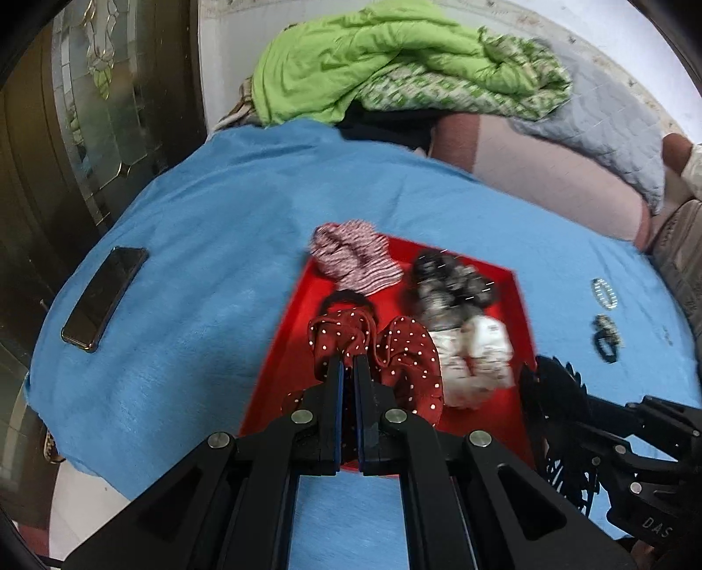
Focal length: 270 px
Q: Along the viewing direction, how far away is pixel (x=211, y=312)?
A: The depth is 24.0cm.
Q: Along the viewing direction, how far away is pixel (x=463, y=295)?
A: The depth is 23.6cm.
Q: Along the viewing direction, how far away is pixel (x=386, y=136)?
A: The depth is 57.1cm.
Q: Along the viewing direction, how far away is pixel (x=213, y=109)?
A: The depth is 78.1cm.
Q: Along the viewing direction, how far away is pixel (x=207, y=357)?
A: The depth is 21.1cm.
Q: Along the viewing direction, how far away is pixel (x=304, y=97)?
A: The depth is 50.7cm.
